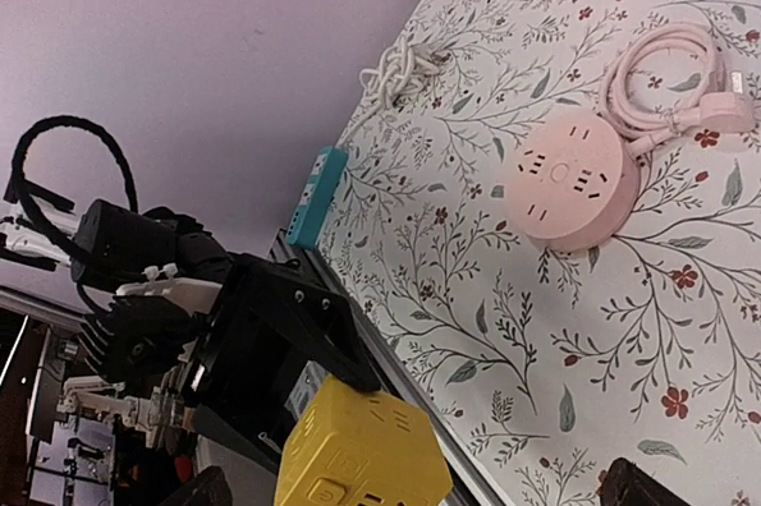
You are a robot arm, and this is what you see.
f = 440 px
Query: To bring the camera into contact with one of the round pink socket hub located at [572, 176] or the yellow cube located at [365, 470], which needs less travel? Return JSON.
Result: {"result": "the yellow cube"}
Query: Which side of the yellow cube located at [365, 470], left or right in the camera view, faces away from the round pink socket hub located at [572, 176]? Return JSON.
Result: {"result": "left"}
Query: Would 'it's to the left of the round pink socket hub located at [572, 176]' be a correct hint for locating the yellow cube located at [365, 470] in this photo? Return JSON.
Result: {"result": "yes"}
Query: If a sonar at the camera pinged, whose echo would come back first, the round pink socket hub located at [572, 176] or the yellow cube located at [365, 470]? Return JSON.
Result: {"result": "the yellow cube"}
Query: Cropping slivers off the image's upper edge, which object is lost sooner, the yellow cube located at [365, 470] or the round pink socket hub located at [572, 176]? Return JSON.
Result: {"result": "the round pink socket hub"}
